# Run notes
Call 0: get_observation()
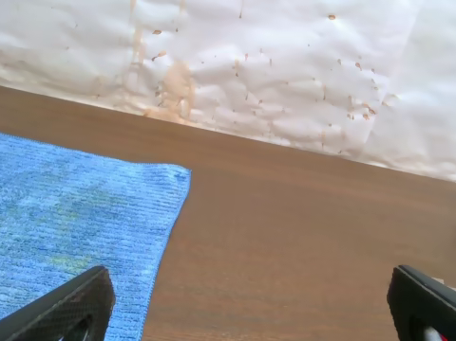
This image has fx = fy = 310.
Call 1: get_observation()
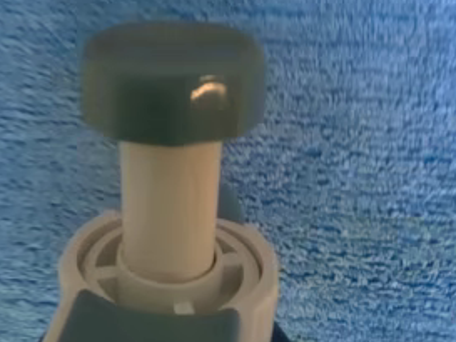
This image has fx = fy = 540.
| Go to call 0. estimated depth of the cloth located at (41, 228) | 318 mm. |
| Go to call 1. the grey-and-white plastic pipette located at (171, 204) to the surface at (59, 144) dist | 96 mm. |
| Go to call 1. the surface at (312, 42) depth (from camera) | 142 mm. |
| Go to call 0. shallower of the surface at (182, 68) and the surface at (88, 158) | The surface at (88, 158). |
